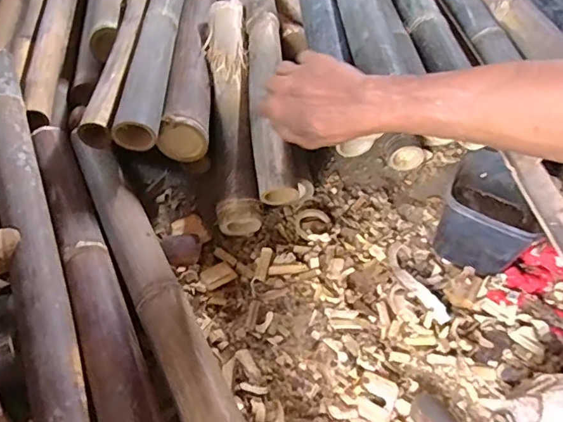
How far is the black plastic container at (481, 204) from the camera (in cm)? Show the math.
Edges: (461, 161), (514, 261)
Physical size ~ 14.5 cm
Size in pixels = sqrt((514 - 461)**2 + (261 - 161)**2) = 113 px
Focal length ~ 490 px
Distance from the camera = focal length * physical size / size in pixels = 490 * 14.5 / 113 = 62.9 cm
